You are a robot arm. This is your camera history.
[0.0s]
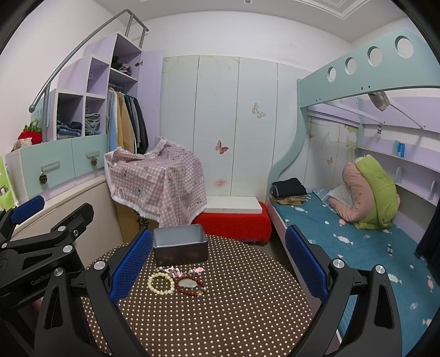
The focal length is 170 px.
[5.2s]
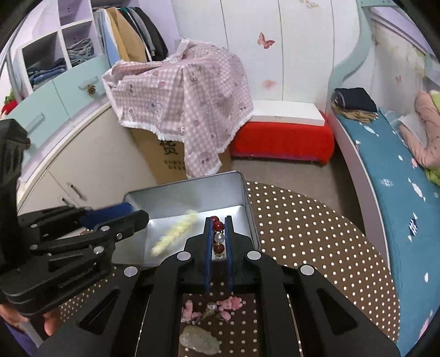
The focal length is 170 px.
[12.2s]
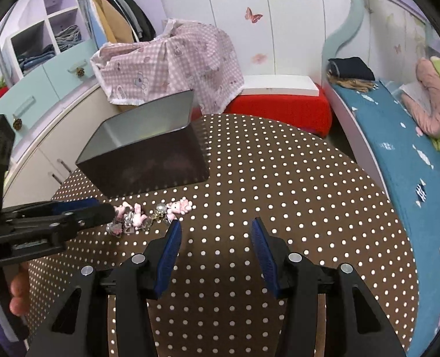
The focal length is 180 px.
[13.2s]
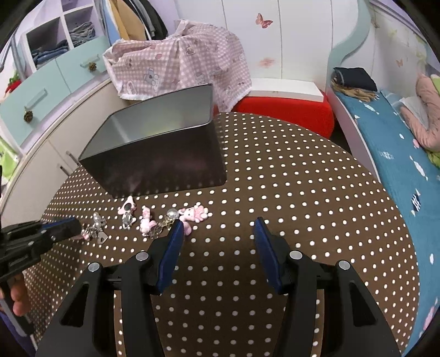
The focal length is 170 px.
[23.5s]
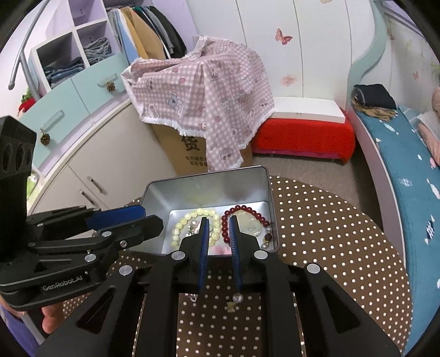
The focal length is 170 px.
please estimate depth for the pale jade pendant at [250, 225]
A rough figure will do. 0.2m
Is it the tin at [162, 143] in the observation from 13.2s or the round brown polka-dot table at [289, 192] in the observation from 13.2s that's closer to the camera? the tin
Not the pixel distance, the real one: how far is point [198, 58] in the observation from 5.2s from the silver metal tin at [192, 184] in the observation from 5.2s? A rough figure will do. 0.7m
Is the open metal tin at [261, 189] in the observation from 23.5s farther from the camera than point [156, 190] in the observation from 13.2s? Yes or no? yes
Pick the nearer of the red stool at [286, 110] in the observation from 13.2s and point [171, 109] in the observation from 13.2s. point [171, 109] in the observation from 13.2s
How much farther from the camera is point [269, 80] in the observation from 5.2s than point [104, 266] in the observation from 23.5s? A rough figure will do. 1.0m
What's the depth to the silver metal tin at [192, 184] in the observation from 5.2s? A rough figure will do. 0.2m
